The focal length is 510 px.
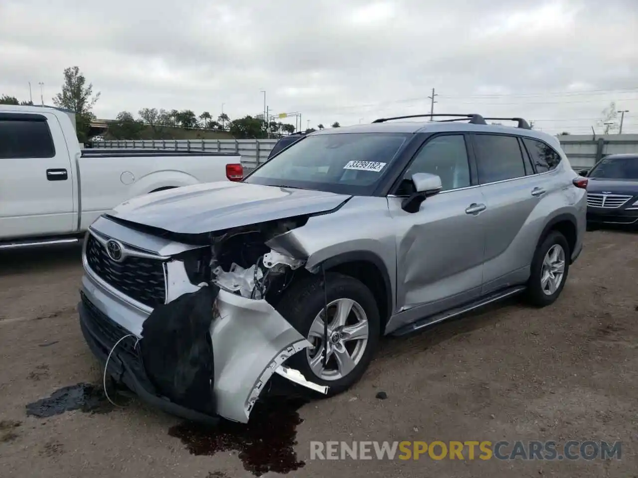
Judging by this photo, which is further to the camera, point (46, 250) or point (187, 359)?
point (46, 250)

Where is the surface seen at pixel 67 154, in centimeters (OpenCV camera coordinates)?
(-308, -104, 631)

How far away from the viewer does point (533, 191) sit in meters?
4.91

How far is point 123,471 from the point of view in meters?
2.62

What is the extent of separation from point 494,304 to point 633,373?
1.68 meters

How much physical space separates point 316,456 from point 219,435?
0.57 metres

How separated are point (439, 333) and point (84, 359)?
2928 mm

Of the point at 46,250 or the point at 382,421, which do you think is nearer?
the point at 382,421

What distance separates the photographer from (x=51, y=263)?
689cm

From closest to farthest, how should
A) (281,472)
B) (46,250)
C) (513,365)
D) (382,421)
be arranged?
(281,472)
(382,421)
(513,365)
(46,250)

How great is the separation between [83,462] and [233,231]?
4.73 ft

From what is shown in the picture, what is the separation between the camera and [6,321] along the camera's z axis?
4641mm

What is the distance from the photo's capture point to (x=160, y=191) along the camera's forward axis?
4035 mm

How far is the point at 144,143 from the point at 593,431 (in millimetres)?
39665

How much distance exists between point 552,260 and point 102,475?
454 centimetres

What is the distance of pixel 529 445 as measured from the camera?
2.96m

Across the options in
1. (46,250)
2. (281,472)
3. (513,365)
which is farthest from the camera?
(46,250)

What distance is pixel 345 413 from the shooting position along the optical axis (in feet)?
10.5

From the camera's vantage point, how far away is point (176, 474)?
2.61 m

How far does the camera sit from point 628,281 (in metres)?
6.49

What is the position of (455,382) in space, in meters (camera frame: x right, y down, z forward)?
(0.98, 1.03, 3.69)

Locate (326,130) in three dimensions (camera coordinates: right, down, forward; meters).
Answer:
(0.07, -1.04, 4.92)

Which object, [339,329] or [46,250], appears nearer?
[339,329]
